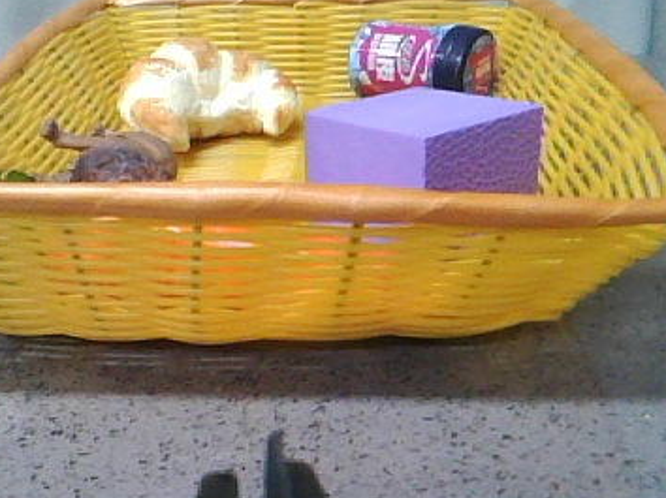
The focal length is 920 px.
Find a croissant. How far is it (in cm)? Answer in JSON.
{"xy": [196, 91], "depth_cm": 50.4}
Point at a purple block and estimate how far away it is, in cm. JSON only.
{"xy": [409, 138], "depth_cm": 29.2}
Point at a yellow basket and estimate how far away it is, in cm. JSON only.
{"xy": [230, 252], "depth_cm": 26.8}
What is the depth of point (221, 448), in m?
0.28
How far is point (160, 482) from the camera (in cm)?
26.2
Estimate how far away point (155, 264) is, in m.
0.27
